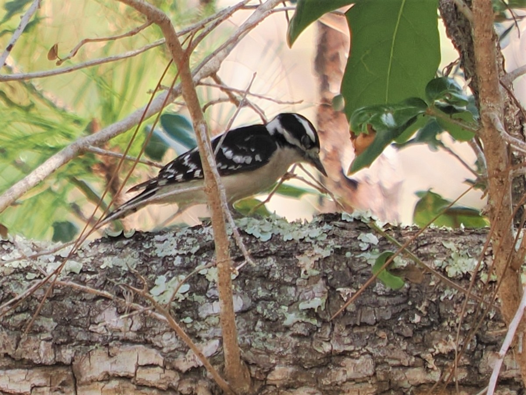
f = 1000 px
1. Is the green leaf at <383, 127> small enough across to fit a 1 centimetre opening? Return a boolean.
False
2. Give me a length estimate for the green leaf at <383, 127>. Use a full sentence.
From one end to the other, the green leaf at <383, 127> is roughly 6.0 centimetres.
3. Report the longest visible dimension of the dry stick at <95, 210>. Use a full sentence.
At its longest, the dry stick at <95, 210> measures roughly 19.7 centimetres.
